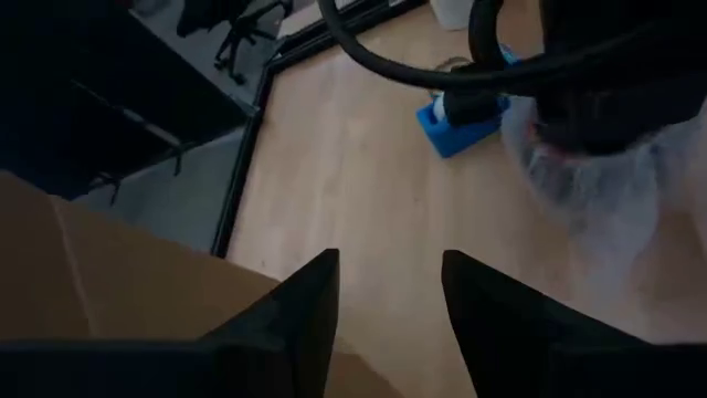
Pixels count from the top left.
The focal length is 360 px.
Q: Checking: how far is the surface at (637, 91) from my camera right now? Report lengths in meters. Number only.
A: 0.163
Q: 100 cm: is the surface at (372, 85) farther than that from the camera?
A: No.
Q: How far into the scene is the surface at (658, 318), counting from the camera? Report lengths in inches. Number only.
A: 10.4
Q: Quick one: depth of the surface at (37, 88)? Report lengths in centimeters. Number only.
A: 179.9
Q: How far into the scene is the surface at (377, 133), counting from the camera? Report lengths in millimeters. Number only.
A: 506
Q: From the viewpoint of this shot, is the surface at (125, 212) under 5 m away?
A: Yes.
